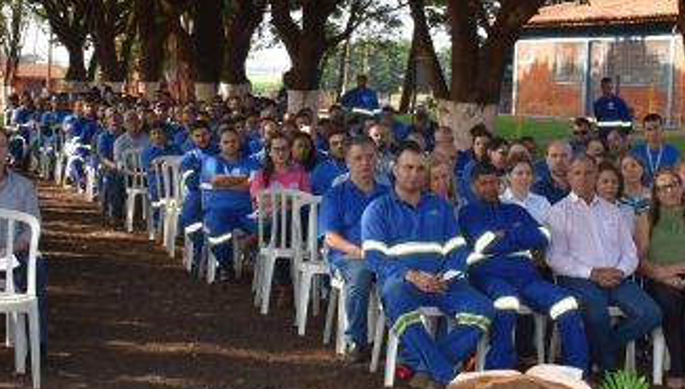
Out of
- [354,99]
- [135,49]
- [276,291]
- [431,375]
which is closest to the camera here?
[431,375]

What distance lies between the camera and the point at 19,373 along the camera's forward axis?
8115 mm

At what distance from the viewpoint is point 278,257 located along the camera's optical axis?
10710mm

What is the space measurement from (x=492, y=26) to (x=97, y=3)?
17338mm

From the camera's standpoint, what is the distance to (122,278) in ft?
40.0

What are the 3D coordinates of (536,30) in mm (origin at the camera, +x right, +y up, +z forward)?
(5474, 4609, 41739)

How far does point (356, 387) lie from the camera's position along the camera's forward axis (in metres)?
8.22

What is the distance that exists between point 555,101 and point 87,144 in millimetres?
24630

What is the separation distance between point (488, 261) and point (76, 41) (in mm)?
31489

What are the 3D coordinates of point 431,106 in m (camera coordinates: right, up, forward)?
(2.38, 2.35, 39.46)

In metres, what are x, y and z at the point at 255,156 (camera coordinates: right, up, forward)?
(-0.74, 0.32, 12.52)

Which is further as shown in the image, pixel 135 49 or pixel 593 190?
pixel 135 49

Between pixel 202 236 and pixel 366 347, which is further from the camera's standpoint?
pixel 202 236

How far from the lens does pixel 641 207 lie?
9744 mm

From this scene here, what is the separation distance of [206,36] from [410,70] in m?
18.6

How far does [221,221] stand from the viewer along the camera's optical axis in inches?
469

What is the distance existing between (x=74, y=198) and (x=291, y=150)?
8996 millimetres

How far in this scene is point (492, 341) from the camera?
27.3 feet

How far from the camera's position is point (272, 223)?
35.5 feet

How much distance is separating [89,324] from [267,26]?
41641 mm

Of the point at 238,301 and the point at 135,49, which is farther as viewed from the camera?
the point at 135,49

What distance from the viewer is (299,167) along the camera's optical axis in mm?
11586

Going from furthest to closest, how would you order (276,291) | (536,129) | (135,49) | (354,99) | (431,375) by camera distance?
(135,49) > (536,129) > (354,99) > (276,291) > (431,375)
